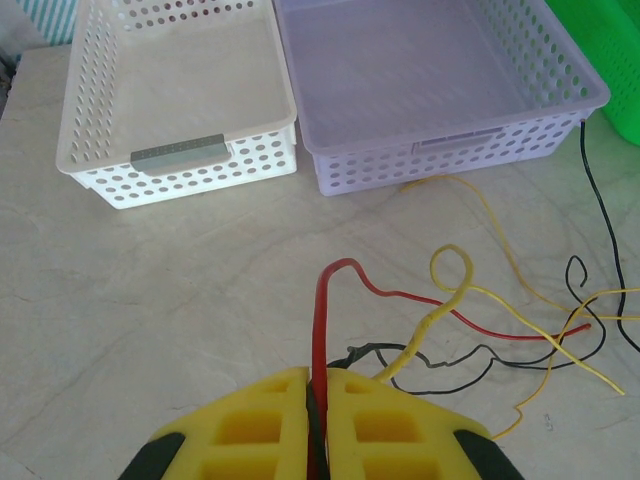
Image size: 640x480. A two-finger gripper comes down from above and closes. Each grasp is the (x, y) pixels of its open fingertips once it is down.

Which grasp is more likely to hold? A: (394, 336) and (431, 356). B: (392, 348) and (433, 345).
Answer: A

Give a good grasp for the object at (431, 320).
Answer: [[381, 333], [442, 361]]

